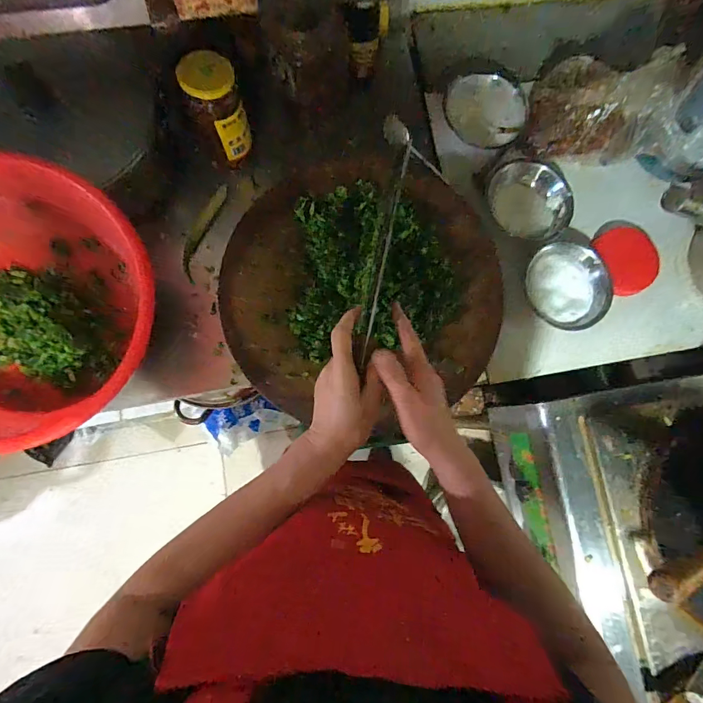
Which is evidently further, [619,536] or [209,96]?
[619,536]

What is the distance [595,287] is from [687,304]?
0.222 m

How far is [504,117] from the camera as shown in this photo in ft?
2.504

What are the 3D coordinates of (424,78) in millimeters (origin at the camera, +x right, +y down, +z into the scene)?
(148, -553, 804)

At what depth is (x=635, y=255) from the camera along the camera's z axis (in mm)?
758

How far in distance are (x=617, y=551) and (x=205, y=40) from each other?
107.7cm

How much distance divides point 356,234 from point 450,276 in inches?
6.52

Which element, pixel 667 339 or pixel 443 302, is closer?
pixel 443 302

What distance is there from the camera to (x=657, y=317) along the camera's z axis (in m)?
0.761

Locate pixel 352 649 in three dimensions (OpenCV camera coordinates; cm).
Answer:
(0.1, 22.1, 29.3)

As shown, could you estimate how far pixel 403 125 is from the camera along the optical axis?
77.7cm

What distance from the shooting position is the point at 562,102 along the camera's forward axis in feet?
2.337

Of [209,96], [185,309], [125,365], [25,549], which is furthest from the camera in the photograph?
[25,549]

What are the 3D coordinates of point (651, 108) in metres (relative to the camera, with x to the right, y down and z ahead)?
(0.497, -0.402, 0.651)

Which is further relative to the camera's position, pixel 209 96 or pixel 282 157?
pixel 282 157

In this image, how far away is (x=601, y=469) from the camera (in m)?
0.686

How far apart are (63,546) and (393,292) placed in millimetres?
1528

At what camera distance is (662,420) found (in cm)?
69.1

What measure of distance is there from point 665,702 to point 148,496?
1501 millimetres

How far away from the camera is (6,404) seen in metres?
0.614

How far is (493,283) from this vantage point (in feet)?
2.061

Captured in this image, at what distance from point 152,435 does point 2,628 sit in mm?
776

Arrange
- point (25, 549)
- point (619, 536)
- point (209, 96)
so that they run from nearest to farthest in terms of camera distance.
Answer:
1. point (209, 96)
2. point (619, 536)
3. point (25, 549)
